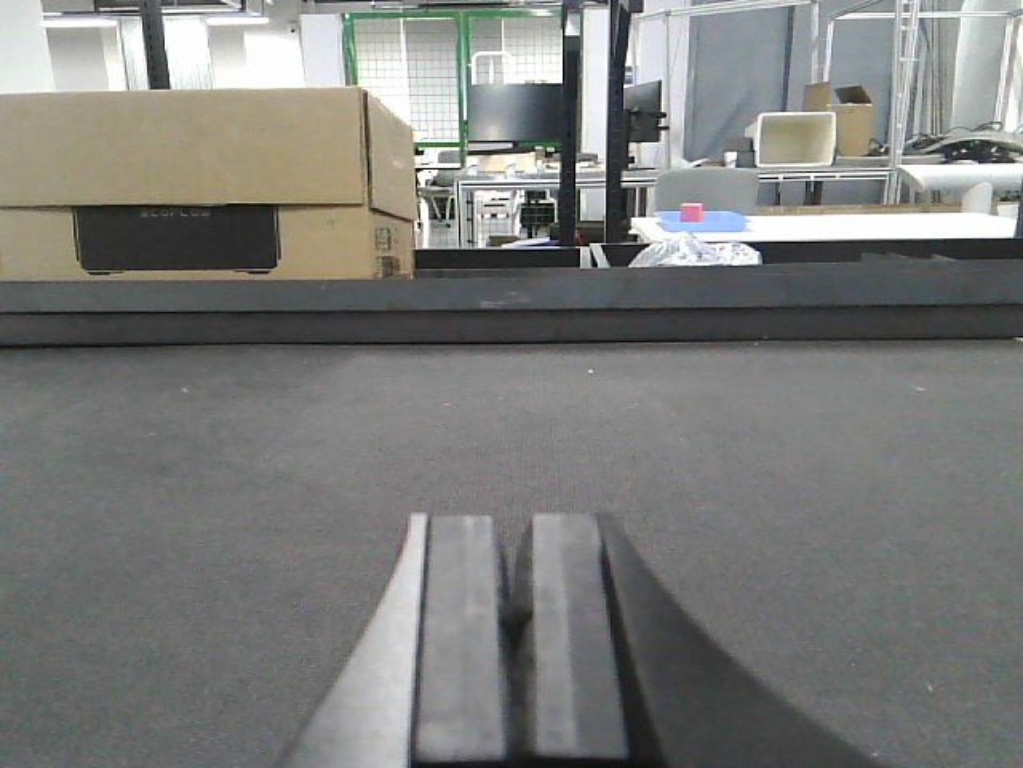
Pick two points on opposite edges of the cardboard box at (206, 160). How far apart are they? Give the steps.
Actual size ~ 21.3 cm
Edges: (206, 92), (208, 278)
Size in the image = sqrt((208 - 206)**2 + (278 - 92)**2) = 186 px
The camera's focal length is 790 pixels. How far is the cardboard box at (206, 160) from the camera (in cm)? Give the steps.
Depth = focal length * actual size / size in the image = 790 * 21.3 / 186 = 90.5 cm
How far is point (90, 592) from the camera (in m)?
0.452
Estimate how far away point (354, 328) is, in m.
0.933
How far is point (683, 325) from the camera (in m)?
0.894
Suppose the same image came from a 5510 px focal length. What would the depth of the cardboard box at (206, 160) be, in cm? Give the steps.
Depth = focal length * actual size / size in the image = 5510 * 21.3 / 186 = 631.0 cm
